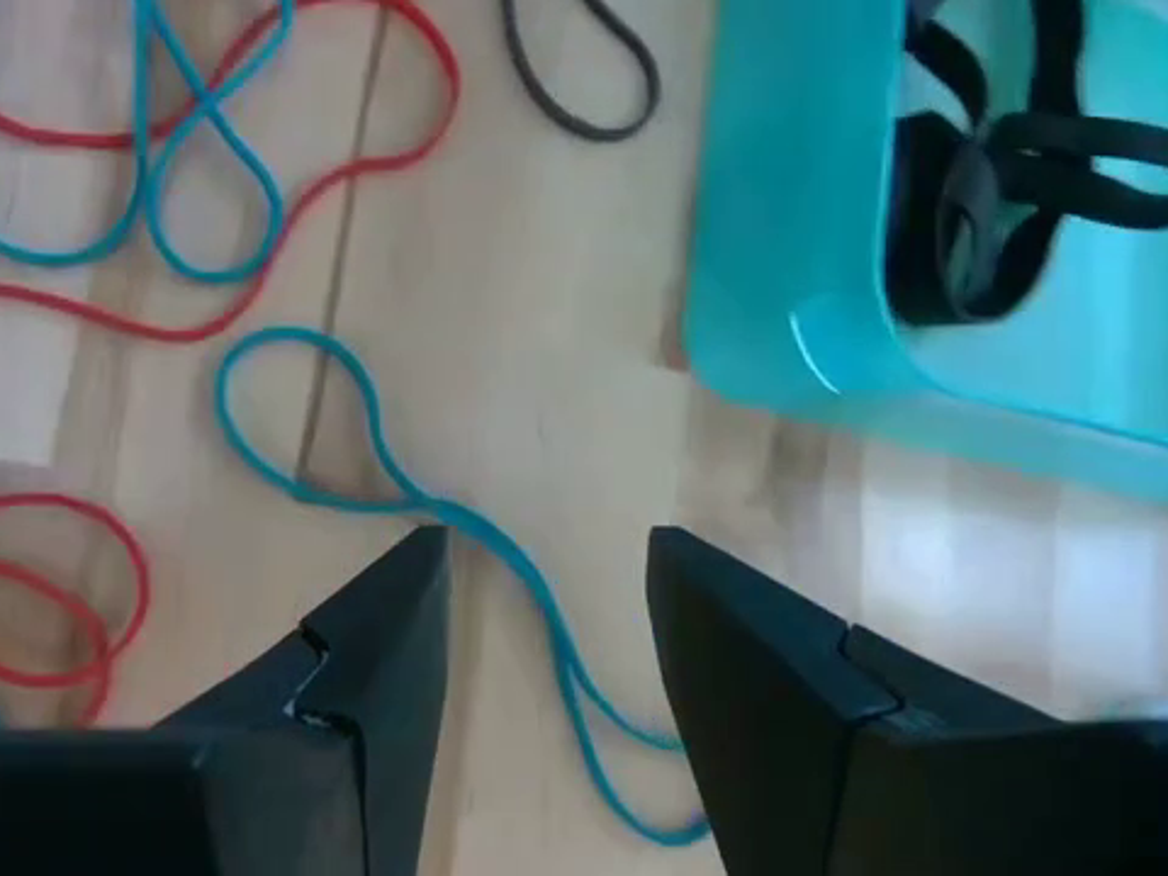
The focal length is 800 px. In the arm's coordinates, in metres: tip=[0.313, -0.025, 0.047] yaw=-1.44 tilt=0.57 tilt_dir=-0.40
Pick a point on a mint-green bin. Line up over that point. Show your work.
Mint-green bin: pixel (1105, 390)
Spot straight below the gripper: (452, 556)
Error right in the image ≈ 0.214 m
Error up in the image ≈ 0.048 m
Image right, in the arm's axes = (cos(yaw), sin(yaw)) = (cos(-1.44), sin(-1.44)) = (0.130, -0.991)
Image up, in the arm's axes = (-sin(yaw), cos(yaw)) = (0.991, 0.130)
Move = error right × image right + error up × image up = 0.214 × (0.130, -0.991) + 0.048 × (0.991, 0.130) = (0.075, -0.206) m
New position = tip + move = (0.313, -0.025) + (0.075, -0.206) = (0.388, -0.231) m
Distance to move = √(0.075² + (-0.206)²) = 0.219 m
Lined up to begin with (within 0.02 m)? 0.219 ≥ 0.02, so no
